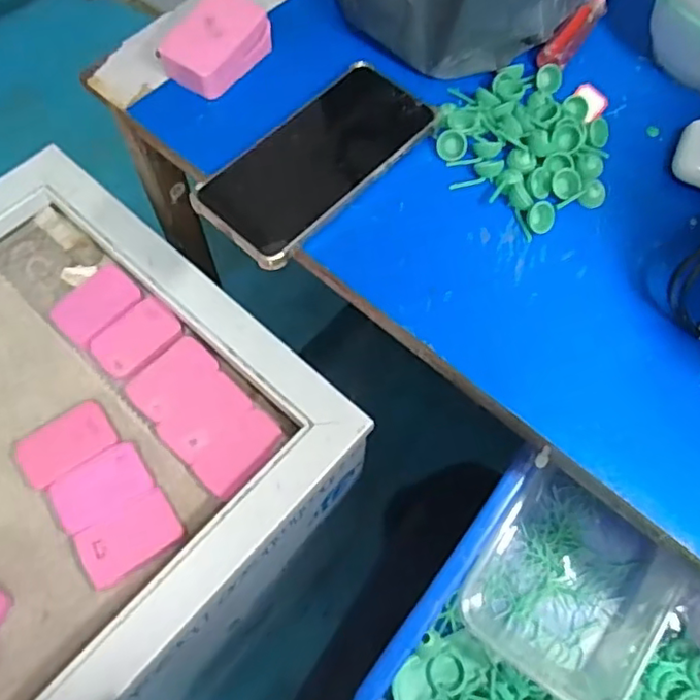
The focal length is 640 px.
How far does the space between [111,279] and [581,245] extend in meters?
0.400

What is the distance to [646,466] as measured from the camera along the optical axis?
348mm

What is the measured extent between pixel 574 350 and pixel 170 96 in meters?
0.325

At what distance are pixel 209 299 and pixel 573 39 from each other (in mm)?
349

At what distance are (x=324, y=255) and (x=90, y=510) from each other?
10.98 inches

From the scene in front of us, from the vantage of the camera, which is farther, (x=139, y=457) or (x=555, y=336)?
(x=139, y=457)

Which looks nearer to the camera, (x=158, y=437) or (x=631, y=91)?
(x=631, y=91)

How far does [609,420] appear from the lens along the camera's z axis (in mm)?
358

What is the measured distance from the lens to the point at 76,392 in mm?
561

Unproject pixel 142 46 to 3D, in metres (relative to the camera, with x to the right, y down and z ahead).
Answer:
(-0.151, -0.222, 0.465)

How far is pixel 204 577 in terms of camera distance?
456 mm

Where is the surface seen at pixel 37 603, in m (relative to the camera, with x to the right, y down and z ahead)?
(-0.231, 0.188, 0.488)

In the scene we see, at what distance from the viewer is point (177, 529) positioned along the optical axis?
0.495 meters

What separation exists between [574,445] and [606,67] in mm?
303

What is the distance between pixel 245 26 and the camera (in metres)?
0.437

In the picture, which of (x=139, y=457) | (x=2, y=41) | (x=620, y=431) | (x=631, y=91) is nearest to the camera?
(x=620, y=431)

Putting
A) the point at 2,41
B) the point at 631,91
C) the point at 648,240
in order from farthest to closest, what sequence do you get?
1. the point at 2,41
2. the point at 631,91
3. the point at 648,240

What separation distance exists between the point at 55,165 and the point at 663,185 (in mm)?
515

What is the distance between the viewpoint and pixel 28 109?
146.0cm

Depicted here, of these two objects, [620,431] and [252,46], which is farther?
[252,46]

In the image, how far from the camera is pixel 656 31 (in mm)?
470

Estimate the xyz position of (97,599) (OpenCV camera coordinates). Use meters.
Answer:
(-0.189, 0.187, 0.491)

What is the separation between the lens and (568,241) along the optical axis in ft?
1.324
